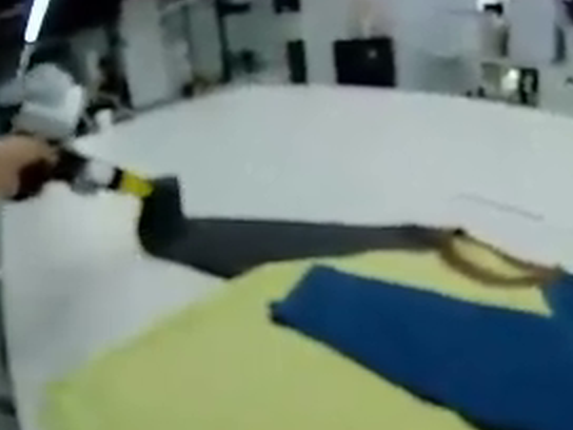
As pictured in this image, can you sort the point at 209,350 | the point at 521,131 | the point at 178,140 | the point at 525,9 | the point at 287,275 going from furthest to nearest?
1. the point at 525,9
2. the point at 178,140
3. the point at 521,131
4. the point at 287,275
5. the point at 209,350

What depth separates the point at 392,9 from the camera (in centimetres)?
265.5

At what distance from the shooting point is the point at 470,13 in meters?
2.35

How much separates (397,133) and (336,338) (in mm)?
637

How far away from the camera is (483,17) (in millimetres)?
2321

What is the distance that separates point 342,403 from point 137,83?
19.196 feet

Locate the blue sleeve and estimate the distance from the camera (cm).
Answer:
(483, 353), 28.6 cm

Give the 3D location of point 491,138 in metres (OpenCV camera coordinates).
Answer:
(0.396, -0.163, 0.799)

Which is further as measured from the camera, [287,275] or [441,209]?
[441,209]

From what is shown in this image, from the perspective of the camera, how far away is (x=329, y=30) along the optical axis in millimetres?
3082

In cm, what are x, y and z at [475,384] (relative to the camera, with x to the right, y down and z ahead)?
(12.5, 11.3, 26.1)

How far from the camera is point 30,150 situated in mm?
399

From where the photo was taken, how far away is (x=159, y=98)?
560.6 centimetres

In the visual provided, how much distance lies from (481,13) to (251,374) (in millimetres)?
2686

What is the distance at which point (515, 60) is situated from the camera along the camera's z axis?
221.2 cm

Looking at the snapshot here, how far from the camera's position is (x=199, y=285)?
0.46 meters

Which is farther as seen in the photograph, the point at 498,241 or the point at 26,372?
the point at 498,241

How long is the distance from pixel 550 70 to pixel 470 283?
7.283 feet
